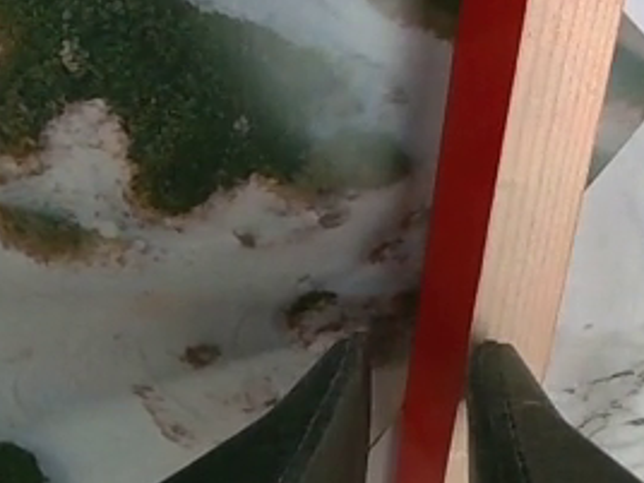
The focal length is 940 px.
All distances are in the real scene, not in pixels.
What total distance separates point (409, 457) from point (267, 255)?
0.050m

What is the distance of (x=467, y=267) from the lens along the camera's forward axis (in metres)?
0.149

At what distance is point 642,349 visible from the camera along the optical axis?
19.5 cm

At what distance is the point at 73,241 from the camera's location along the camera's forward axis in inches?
5.59

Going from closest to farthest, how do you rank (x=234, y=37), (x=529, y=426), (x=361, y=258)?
(x=529, y=426) < (x=234, y=37) < (x=361, y=258)

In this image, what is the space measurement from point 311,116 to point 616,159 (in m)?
0.062

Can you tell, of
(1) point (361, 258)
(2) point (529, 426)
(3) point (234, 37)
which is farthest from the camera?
(1) point (361, 258)

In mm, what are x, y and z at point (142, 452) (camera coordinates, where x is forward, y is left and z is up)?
(162, 29, -35)

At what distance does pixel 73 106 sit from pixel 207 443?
0.063m

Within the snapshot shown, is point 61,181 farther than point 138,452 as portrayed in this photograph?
No

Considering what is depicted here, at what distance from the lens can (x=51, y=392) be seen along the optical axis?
0.499 ft

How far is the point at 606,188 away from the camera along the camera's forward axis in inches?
6.78

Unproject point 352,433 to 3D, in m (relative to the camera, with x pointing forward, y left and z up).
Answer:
(0.103, -0.003, -0.021)

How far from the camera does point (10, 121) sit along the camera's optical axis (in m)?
0.132

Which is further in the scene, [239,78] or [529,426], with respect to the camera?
[239,78]

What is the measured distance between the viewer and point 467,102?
14.4cm

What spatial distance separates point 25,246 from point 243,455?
2.30 inches

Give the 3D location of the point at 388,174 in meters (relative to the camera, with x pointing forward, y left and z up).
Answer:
(0.152, -0.011, 0.011)

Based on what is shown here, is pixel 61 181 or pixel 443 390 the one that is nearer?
pixel 61 181

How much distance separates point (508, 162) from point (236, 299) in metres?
0.049

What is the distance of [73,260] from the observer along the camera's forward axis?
14.3 centimetres

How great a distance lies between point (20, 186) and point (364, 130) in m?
0.050

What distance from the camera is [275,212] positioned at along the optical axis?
149 millimetres
